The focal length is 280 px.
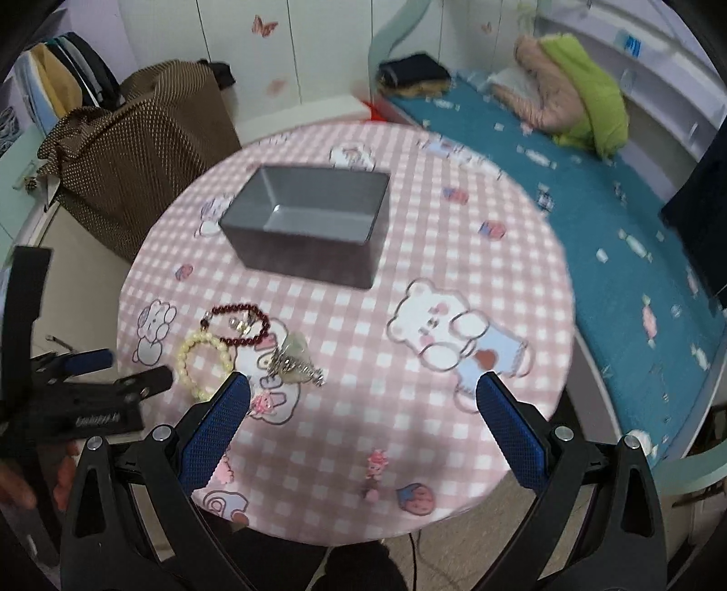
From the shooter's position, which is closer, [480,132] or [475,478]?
[475,478]

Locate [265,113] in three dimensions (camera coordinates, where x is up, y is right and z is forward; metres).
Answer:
(0.944, -0.507, 1.163)

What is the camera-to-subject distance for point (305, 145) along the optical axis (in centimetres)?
39.7

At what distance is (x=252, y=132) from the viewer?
106.1cm

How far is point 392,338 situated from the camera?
0.776 ft

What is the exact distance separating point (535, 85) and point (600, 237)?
32.82 inches

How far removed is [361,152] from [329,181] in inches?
5.66

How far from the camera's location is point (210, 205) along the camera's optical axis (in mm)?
344

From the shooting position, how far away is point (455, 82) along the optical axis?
3.892ft

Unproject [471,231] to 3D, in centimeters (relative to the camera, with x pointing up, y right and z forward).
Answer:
(7.1, 12.0, 28.9)

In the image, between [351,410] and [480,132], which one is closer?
[351,410]

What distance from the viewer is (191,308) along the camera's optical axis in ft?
0.861

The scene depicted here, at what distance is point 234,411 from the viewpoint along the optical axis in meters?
0.097

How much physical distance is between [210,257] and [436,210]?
27.1cm

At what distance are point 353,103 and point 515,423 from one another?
1.440m

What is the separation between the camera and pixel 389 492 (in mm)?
174

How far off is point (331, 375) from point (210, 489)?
156 mm

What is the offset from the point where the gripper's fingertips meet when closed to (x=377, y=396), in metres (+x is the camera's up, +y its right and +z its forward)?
(-0.043, 0.010, 0.084)

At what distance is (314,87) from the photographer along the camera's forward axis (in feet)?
3.720

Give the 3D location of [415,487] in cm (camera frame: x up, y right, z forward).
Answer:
(-14.5, 4.0, 17.4)

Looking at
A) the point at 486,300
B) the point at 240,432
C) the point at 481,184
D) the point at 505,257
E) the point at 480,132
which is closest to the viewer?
the point at 240,432

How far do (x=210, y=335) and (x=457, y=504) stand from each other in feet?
0.876

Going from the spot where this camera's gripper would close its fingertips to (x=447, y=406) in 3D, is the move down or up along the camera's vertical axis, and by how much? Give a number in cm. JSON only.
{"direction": "down", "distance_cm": 5.2}

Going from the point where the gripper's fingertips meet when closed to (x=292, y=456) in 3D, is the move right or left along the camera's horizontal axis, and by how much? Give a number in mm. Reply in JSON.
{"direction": "left", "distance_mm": 57}

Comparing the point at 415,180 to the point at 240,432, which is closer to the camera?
the point at 240,432

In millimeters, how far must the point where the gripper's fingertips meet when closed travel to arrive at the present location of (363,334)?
111

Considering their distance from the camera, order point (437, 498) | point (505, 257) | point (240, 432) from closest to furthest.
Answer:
point (437, 498), point (240, 432), point (505, 257)
